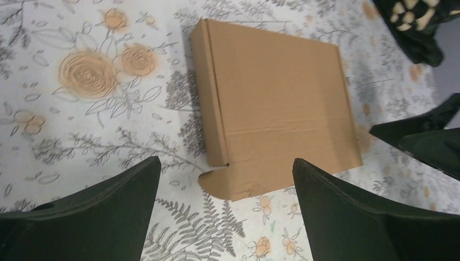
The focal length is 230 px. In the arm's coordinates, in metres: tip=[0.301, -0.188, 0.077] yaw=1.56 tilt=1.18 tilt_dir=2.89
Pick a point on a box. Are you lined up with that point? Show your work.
Box: pixel (276, 115)
Going straight down, the gripper lands at: (187, 170)
Gap right in the image ≈ 0.076 m
Gap up in the image ≈ 0.055 m
Image right, in the arm's axes = (cos(yaw), sin(yaw)) = (cos(1.56), sin(1.56)) = (0.011, 1.000)
Image up, in the arm's axes = (-sin(yaw), cos(yaw)) = (-1.000, 0.011)
Move = gap right × image right + gap up × image up = 0.076 × (0.011, 1.000) + 0.055 × (-1.000, 0.011) = (-0.054, 0.077) m
Target = tip + move = (0.301, -0.188) + (-0.054, 0.077) = (0.247, -0.111) m
Length of the move = √((-0.054)² + 0.077²) = 0.094 m
Lined up (within 0.02 m)? 0.094 ≥ 0.02, so no
